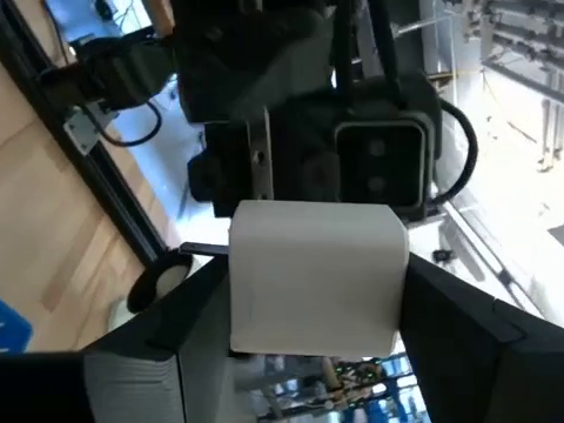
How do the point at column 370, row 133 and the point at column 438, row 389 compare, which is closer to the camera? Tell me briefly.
Closer: the point at column 438, row 389
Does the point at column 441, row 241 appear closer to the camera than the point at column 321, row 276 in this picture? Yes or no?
no
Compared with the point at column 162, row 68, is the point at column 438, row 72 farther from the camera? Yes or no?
yes
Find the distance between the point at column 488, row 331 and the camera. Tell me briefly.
Maybe 6.4 cm.
